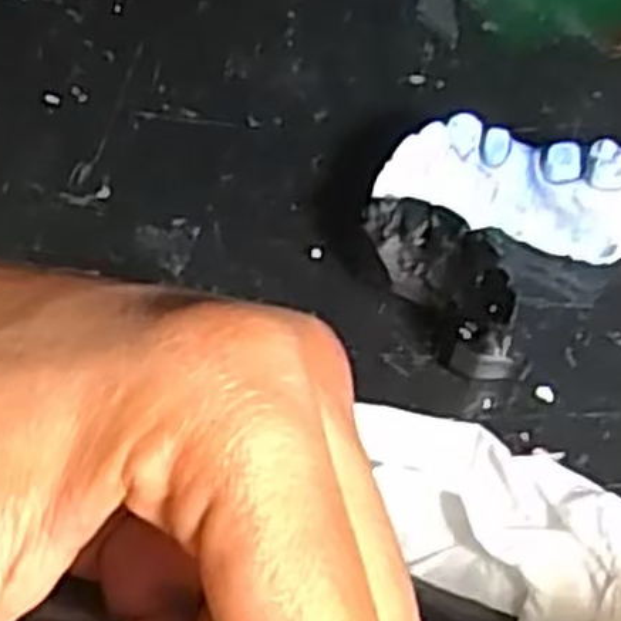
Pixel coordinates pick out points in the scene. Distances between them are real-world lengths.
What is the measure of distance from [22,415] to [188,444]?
0.023m

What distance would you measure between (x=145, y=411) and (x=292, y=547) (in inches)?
1.02

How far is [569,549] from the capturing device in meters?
0.201

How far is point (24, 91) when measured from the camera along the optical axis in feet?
0.890

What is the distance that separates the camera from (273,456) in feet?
0.448

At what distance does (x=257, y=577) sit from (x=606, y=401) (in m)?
0.128

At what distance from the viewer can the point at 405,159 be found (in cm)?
24.8

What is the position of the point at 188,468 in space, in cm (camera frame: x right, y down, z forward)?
(-1.6, 2.0, 13.7)

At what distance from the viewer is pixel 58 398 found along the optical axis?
0.142 metres

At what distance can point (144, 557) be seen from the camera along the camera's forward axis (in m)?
0.181

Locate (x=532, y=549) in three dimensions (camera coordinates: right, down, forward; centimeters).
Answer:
(4.2, 4.6, 20.2)

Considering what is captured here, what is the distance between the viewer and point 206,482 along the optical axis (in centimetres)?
13.6

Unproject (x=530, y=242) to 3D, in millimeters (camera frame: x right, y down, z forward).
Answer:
(52, -16, 254)

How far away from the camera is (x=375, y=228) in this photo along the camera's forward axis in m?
0.233

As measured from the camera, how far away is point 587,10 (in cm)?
41.0

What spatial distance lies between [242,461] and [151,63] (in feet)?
0.543

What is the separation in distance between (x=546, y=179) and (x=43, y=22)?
0.137 m
